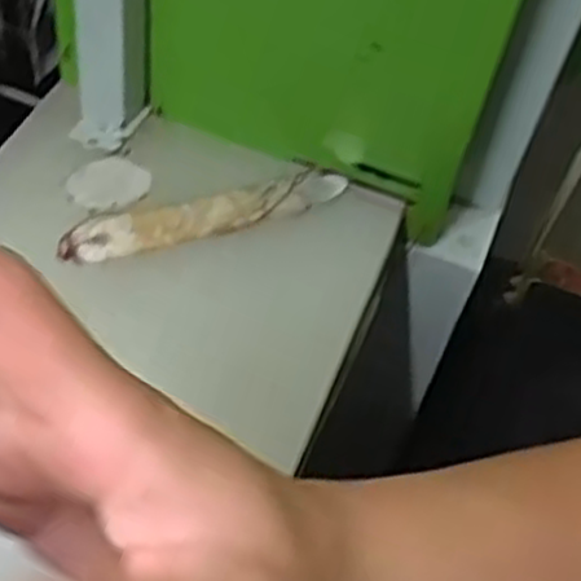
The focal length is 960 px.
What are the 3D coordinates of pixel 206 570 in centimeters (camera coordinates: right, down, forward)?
(-1.7, 5.5, 19.5)

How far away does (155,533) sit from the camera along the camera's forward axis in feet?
0.679

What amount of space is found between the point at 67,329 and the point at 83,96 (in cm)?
39.8

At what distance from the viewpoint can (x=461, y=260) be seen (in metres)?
0.597

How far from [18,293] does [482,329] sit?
0.583m

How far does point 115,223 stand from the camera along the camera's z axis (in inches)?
20.61

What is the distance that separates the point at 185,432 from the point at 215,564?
1.27 inches

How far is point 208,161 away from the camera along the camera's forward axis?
59.2cm

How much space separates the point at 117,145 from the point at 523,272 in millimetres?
438

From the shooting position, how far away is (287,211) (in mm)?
548

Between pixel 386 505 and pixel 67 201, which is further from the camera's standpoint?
pixel 67 201

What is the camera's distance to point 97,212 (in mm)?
529

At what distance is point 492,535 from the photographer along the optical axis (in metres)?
0.299

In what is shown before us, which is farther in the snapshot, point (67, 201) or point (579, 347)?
point (579, 347)

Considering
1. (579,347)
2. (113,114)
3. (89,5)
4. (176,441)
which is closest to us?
(176,441)

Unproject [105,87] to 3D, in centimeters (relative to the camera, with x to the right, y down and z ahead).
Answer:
(-11.1, -12.2, 55.9)

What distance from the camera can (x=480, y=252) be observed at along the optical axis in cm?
60.9

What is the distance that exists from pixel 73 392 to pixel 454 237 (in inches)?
17.20

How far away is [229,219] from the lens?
0.540 meters

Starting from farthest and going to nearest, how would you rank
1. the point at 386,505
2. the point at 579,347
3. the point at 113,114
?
the point at 579,347 → the point at 113,114 → the point at 386,505

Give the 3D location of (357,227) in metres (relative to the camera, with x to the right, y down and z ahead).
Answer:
(0.038, -0.037, 0.555)

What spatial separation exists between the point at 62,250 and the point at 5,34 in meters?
0.189

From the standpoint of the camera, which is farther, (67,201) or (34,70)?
(34,70)
